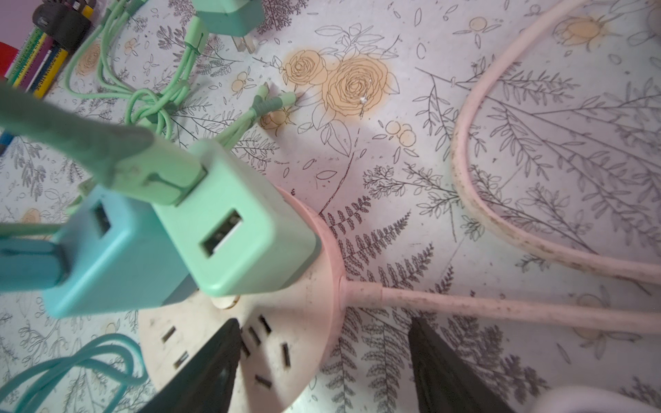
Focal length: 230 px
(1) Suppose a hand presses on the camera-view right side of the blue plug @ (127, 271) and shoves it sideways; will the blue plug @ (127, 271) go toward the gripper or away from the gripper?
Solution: away from the gripper
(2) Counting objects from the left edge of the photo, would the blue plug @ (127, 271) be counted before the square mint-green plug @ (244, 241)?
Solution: yes
